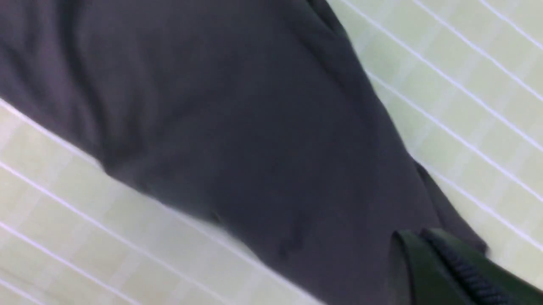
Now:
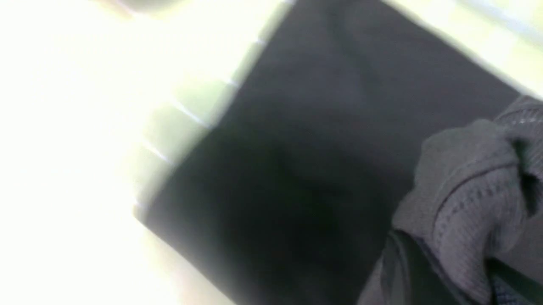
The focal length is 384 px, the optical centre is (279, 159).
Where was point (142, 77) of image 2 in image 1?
out of view
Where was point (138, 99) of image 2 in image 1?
out of view
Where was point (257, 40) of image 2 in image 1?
out of view
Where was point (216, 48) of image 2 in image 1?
out of view
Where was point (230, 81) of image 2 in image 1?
out of view
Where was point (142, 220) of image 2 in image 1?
out of view
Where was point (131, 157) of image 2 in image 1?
out of view
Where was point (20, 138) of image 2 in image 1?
out of view
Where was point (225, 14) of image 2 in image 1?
out of view
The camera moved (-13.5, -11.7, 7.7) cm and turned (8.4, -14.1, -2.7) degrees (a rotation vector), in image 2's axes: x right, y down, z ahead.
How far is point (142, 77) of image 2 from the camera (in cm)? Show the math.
In image 1: out of view, so can't triangulate
Depth ≈ 30.9 cm
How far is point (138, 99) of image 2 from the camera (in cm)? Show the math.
In image 1: out of view, so can't triangulate
Depth ≈ 30.7 cm
